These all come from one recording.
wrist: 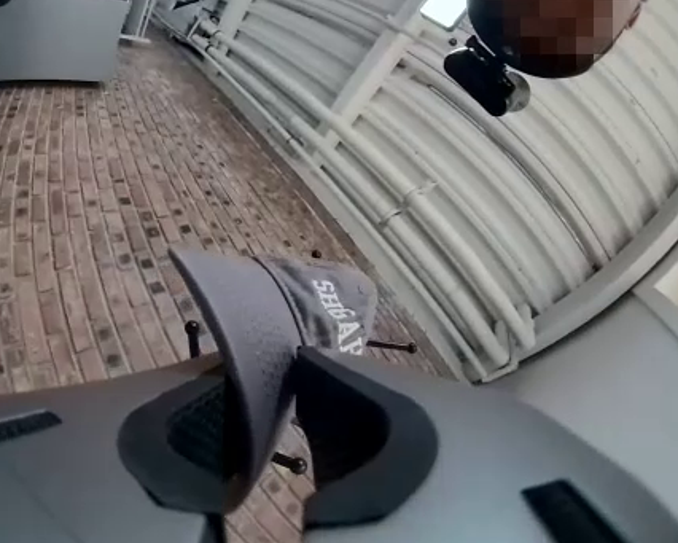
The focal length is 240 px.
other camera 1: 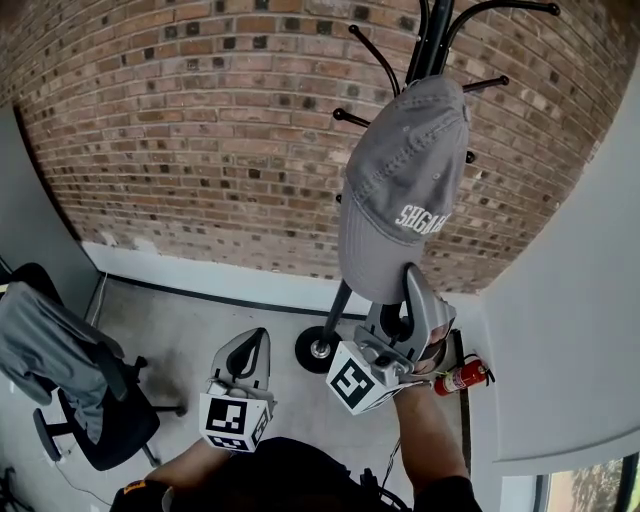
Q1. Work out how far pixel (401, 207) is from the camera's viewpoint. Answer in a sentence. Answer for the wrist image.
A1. The distance from the camera to pixel (401, 207) is 1.36 m.

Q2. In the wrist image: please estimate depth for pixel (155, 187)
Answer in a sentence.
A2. The estimated depth of pixel (155, 187) from the camera is 0.75 m.

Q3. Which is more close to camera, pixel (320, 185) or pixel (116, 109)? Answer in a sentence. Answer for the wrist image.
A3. Of pixel (320, 185) and pixel (116, 109), the lower depth value goes to pixel (116, 109).

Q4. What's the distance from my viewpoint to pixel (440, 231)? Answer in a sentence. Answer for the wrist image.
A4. The range from the camera to pixel (440, 231) is 1.22 m.

